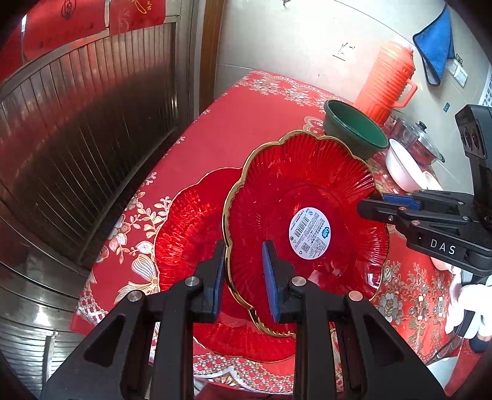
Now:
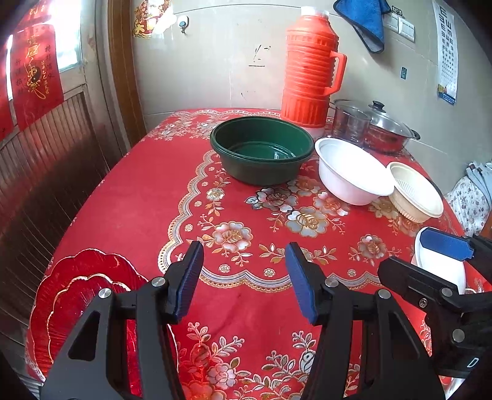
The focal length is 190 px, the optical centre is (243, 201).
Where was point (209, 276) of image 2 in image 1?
hidden
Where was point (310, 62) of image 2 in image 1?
[391, 79]
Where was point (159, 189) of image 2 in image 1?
[278, 133]
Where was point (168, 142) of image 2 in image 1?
[264, 96]
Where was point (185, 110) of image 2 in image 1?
[263, 71]
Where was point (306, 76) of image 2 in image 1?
[385, 88]
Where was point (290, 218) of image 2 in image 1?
hidden
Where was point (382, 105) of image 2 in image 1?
[425, 127]
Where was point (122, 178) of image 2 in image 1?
[232, 113]
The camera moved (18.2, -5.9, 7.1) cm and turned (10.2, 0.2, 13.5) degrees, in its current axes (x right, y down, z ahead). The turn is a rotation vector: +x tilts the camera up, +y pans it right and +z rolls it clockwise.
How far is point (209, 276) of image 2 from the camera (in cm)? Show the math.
Same point in image 1: hidden, so can't triangulate
Depth by eye: about 19.2 cm
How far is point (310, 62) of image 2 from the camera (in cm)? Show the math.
Same point in image 1: (391, 79)
Lens distortion: too large to triangulate
Depth by eye: about 30.9 cm
